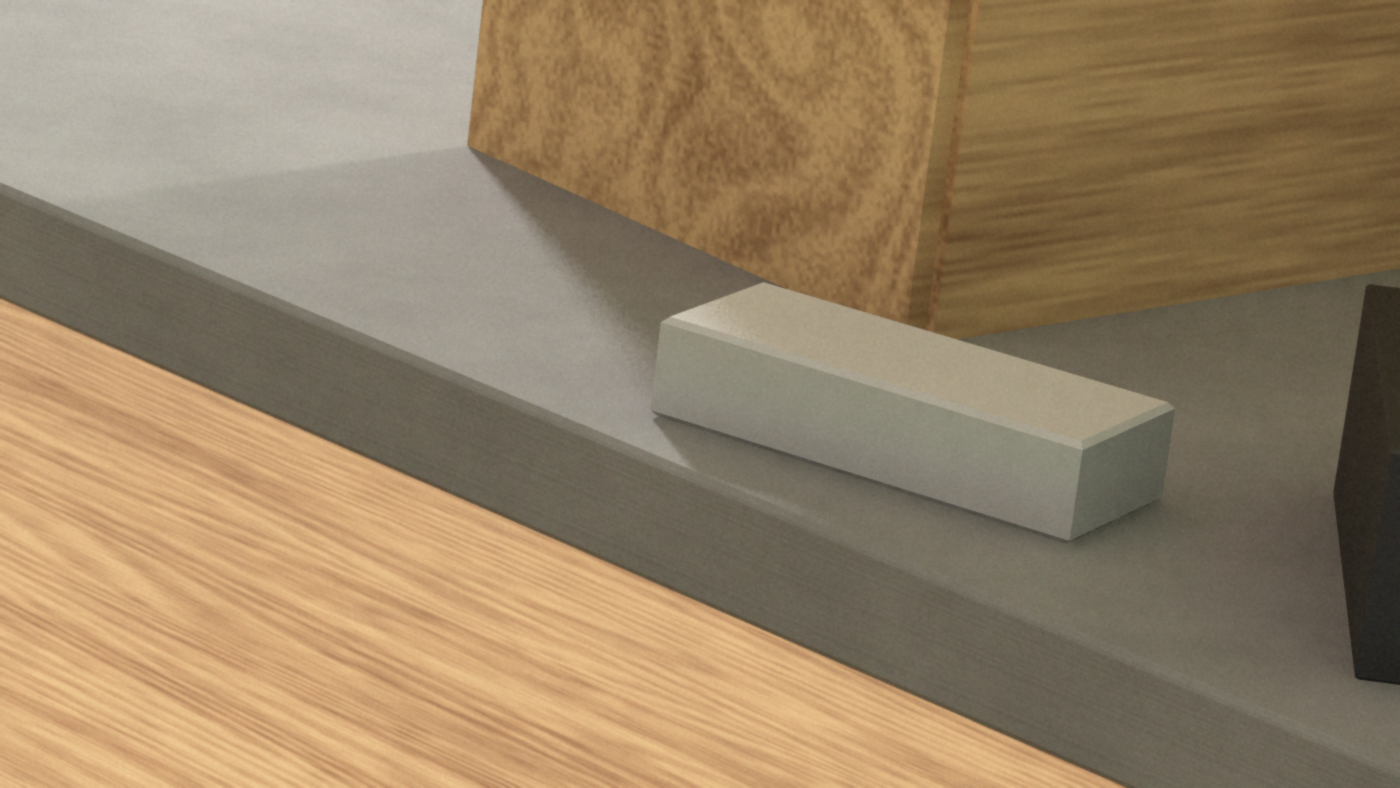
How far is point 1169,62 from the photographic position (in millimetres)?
1496

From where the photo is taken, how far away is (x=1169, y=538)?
1.354 meters

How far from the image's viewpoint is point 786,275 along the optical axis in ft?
4.919

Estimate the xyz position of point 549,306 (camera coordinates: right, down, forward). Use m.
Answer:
(-0.037, -0.021, 1.464)

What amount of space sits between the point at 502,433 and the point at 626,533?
4.3cm

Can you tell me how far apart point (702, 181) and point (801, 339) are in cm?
14.5

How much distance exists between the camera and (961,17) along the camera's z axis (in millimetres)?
1447

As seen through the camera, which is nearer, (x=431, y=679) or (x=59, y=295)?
(x=59, y=295)

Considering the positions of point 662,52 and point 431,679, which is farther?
point 431,679

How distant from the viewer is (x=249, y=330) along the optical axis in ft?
4.762

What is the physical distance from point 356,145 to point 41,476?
84.53 inches

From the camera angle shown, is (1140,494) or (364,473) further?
(364,473)

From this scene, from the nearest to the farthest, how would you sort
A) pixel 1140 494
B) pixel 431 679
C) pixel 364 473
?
pixel 1140 494 → pixel 431 679 → pixel 364 473

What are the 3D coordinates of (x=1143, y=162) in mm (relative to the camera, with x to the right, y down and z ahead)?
(111, -58, 1502)

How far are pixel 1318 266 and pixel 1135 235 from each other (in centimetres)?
7.2

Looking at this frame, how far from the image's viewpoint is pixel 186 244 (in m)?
1.478

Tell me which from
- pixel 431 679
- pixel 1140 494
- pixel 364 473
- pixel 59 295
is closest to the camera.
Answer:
pixel 1140 494

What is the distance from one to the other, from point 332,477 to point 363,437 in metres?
2.334

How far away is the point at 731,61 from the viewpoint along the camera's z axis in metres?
1.505

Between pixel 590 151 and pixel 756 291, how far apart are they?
0.149 m

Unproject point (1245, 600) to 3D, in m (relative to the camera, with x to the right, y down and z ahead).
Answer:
(0.120, 0.045, 1.321)

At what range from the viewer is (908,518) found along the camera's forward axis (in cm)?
134.6

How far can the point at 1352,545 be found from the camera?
1.327 metres
